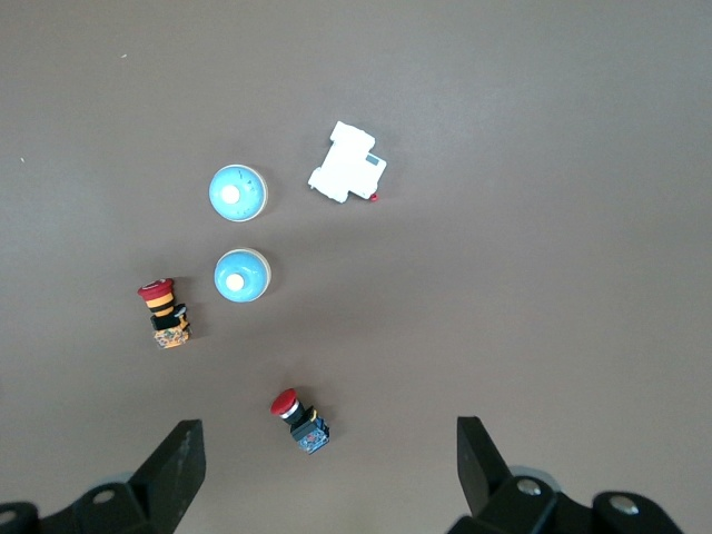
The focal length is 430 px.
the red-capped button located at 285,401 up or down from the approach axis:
Down
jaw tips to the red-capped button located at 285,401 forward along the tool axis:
34.9 cm
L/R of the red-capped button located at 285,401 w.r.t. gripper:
Left
